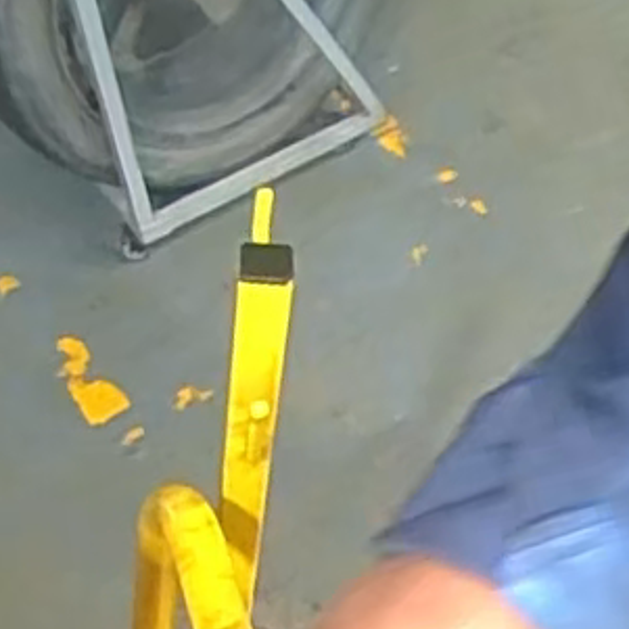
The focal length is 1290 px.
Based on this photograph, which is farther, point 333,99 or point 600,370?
point 333,99

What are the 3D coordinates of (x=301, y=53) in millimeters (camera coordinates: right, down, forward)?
(-17, -364, 1796)

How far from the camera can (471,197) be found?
1806 mm

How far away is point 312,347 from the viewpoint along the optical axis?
1660 mm

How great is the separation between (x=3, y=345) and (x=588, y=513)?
158.5cm

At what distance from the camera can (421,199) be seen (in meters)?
1.806

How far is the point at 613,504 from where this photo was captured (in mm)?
292

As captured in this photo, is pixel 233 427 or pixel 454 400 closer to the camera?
pixel 233 427

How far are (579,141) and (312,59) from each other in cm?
39.6

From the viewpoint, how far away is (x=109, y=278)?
1774 mm

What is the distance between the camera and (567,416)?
316 mm

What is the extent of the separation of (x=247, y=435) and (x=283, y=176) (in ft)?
3.862

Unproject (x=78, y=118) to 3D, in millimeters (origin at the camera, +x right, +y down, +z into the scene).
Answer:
(-298, -248, 1638)

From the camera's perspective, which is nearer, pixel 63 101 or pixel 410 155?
pixel 63 101

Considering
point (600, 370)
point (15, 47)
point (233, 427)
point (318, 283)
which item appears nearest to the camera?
point (600, 370)

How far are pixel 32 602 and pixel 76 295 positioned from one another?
42.4 cm

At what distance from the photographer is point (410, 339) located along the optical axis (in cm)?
167.9

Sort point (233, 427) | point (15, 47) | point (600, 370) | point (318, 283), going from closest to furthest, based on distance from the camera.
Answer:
point (600, 370) < point (233, 427) < point (15, 47) < point (318, 283)

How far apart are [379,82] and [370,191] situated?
199 millimetres

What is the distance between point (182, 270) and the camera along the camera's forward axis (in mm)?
1794

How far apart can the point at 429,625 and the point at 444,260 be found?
147.6 centimetres

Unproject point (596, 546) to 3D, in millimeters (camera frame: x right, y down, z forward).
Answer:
(64, 52, 288)

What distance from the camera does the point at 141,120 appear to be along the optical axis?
1.714 m
